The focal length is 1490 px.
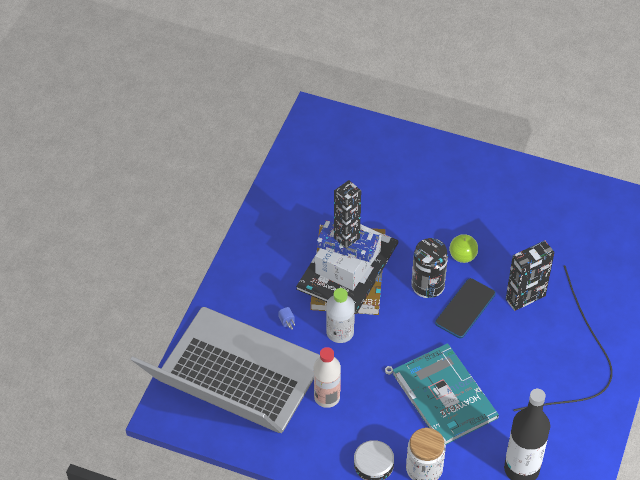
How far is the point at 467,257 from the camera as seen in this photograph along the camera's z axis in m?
3.46

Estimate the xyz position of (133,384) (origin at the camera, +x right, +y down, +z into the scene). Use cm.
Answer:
(-54.3, 42.1, 434.6)

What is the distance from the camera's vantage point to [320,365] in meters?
3.16

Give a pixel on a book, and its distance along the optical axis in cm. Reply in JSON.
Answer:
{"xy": [445, 394], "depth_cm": 326.0}

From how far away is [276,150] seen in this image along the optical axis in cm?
370.3

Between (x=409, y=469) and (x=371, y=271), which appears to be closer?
(x=409, y=469)

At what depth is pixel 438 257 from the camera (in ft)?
10.93

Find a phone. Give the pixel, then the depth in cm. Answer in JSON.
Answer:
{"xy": [465, 308], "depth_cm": 340.7}

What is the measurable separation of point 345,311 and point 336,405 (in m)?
0.21

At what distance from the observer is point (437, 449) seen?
10.074ft

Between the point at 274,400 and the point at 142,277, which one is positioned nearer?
the point at 274,400

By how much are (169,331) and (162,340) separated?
0.04 metres

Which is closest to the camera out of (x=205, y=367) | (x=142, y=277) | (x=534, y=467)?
(x=534, y=467)

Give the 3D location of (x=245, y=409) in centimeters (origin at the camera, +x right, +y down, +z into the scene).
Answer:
(-15.2, 34.6, 304.5)

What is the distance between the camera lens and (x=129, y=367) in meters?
4.38

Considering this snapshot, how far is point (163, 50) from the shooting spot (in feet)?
16.89

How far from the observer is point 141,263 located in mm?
4606

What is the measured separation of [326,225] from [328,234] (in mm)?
26

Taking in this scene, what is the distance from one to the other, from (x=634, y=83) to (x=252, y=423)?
7.754 ft
